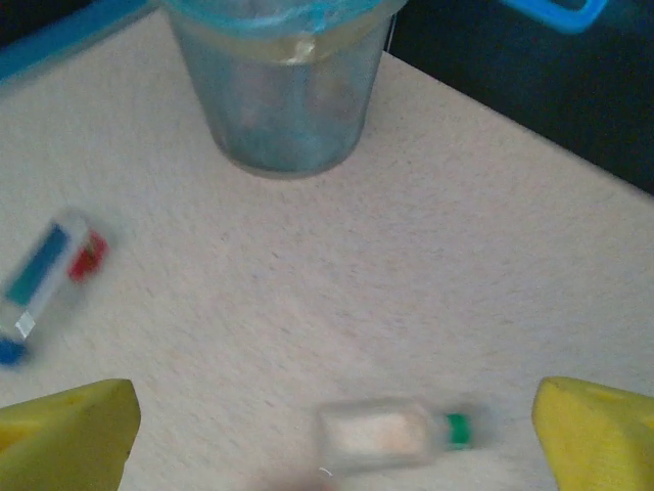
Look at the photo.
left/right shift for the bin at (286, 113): 5 centimetres to the left
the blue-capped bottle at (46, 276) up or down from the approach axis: down
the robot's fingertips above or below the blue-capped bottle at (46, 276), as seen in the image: below
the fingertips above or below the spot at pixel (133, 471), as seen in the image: above
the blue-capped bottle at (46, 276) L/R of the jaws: left
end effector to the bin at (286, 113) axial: 36 centimetres
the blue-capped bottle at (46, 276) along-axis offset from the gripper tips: 26 centimetres
